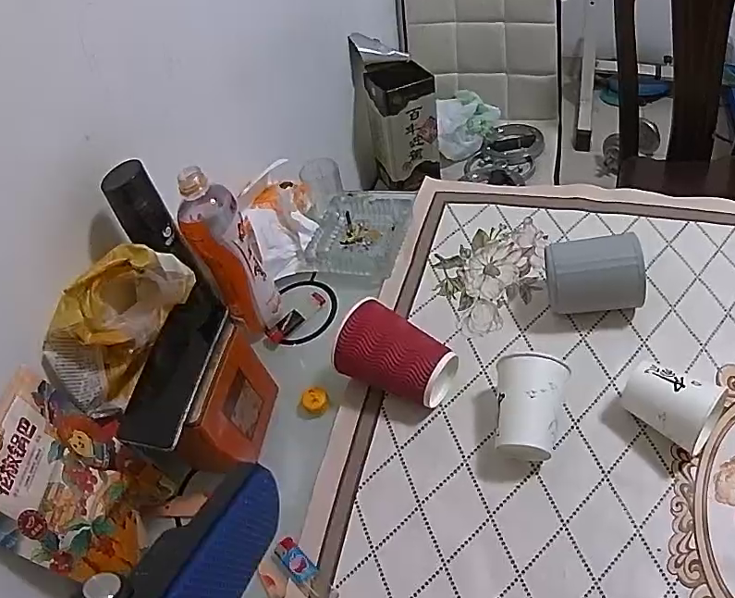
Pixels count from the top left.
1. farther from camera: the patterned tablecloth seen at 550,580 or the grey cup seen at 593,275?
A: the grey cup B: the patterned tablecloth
A
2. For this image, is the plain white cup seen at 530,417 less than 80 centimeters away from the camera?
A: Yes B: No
A
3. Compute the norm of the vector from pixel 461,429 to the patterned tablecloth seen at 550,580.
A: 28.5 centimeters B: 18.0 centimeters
B
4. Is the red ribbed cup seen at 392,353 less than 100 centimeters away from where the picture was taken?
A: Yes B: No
A
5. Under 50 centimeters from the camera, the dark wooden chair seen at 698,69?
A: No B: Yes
A
